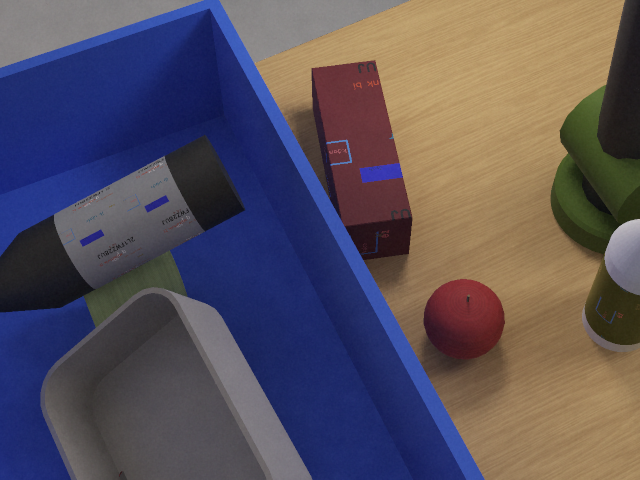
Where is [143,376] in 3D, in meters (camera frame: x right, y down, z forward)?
(-0.162, 0.125, 1.020)

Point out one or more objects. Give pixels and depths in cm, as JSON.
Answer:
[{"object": "box", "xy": [361, 158], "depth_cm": 111.7}]

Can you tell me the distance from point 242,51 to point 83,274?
268 mm

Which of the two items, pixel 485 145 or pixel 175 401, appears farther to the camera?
pixel 485 145

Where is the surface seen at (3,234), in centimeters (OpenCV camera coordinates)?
(-32.9, -0.6, 115.3)

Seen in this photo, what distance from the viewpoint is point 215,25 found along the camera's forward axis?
1095 mm

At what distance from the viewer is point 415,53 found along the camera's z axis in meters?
1.281

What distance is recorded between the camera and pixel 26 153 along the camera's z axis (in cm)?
114.5

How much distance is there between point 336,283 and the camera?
39.64 inches

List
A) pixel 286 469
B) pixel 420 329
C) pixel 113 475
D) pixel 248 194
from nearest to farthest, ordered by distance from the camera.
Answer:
pixel 286 469, pixel 113 475, pixel 420 329, pixel 248 194

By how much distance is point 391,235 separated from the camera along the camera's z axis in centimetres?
110.1

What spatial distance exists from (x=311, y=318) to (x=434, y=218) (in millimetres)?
175

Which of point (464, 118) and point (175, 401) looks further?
point (464, 118)

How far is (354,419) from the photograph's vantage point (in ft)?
3.404

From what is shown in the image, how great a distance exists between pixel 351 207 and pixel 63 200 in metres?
0.315

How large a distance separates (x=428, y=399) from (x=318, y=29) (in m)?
1.452

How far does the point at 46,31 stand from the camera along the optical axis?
7.275 ft

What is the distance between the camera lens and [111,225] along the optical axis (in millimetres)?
950
